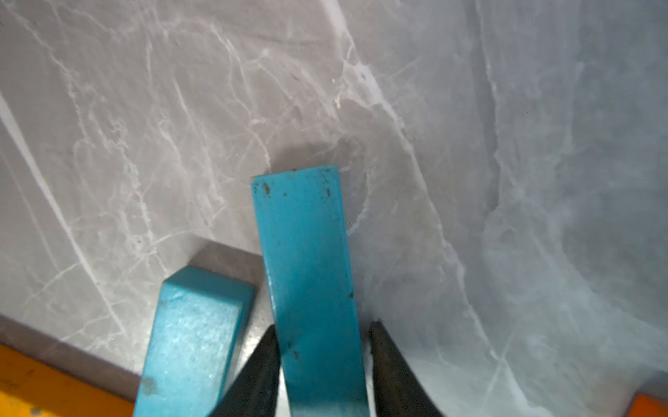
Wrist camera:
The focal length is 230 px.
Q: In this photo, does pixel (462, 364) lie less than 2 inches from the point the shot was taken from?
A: No.
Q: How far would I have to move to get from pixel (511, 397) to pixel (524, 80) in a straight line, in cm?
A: 12.7 centimeters.
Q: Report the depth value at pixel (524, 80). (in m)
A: 0.092 meters.
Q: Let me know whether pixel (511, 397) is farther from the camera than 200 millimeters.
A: No.
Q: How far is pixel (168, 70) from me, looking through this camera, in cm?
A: 9.0 centimeters.
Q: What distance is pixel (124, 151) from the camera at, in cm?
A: 9.3 centimeters.
